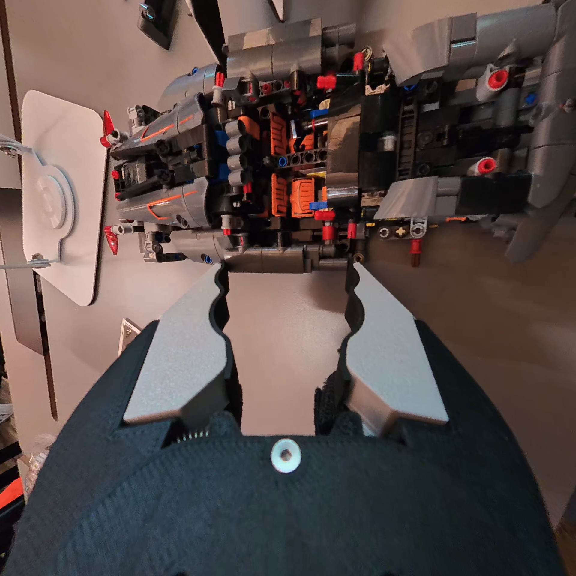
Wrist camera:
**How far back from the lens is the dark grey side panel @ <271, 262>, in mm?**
140 mm

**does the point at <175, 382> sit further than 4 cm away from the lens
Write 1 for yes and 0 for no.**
1

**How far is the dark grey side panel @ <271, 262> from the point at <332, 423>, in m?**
0.092 m

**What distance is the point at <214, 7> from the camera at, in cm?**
12.6 cm

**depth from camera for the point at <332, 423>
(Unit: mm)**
123 mm

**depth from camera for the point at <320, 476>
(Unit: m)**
0.046 m

